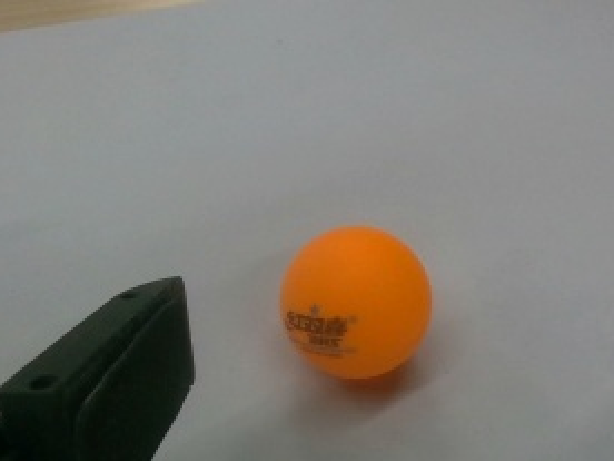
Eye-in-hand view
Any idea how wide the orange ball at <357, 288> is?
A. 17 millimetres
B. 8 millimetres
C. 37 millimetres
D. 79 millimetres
C
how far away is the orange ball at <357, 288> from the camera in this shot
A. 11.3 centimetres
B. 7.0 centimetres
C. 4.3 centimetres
A
